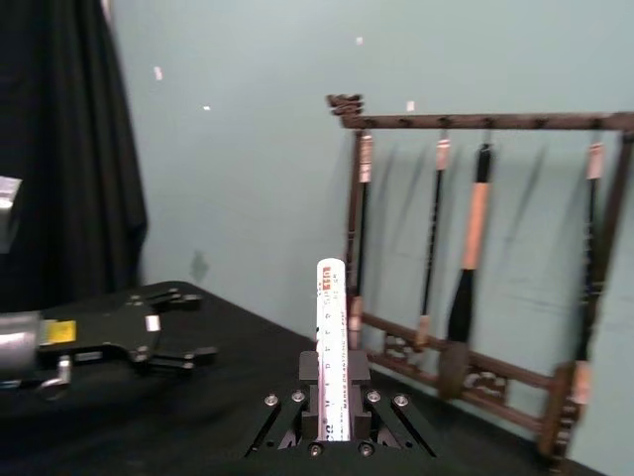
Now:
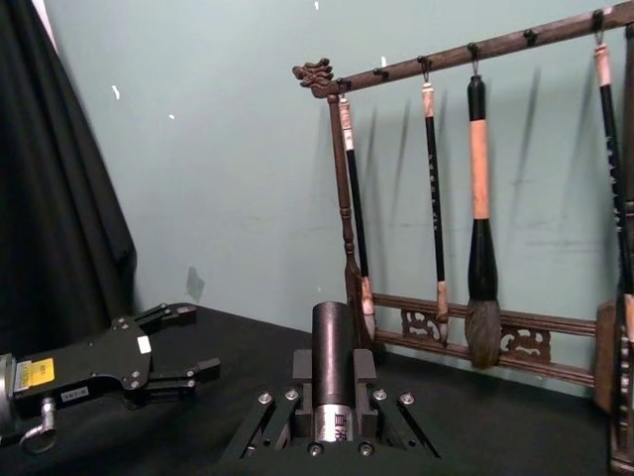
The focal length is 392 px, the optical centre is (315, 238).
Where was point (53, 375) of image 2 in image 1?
[74, 337]
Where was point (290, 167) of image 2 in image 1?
[309, 179]
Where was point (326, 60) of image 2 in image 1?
[359, 96]
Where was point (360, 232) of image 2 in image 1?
[361, 255]
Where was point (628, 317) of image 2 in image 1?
[574, 380]
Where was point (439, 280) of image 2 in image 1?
[422, 314]
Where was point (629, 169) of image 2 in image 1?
[604, 253]
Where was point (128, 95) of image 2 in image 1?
[168, 79]
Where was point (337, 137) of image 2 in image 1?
[355, 165]
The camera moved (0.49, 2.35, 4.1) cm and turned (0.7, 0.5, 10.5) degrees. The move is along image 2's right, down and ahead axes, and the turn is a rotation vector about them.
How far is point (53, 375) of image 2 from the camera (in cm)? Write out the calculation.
In image 1: (74, 337)
Lens distortion: small
Corrected for the turn = (74, 337) rotated by (-0.7, -0.5, -10.5) degrees = (91, 386)
Parallax in x = 91 - 53 = 38 px
Pixels from centre = 91 - 315 = -224 px
Depth = (focal length × move right - pixels from centre × move ahead) / parallax = (392 × 0.49 - (-224) × 4.1) / 38 = (192.08 - (-918.4)) / 38 = 1110.48 / 38 = 29.2 cm
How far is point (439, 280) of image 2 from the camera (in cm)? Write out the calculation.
In image 1: (422, 314)
Lens distortion: small
Corrected for the turn = (422, 314) rotated by (-0.7, -0.5, -10.5) degrees = (431, 298)
Parallax in y = 298 - 280 = 18 px
Pixels from centre = 298 - 238 = 60 px
Depth = (focal length × move down - pixels from centre × move ahead) / parallax = (392 × 2.35 - 60 × 4.1) / 18 = (921.2 - 246) / 18 = 675.2 / 18 = 37.5 cm
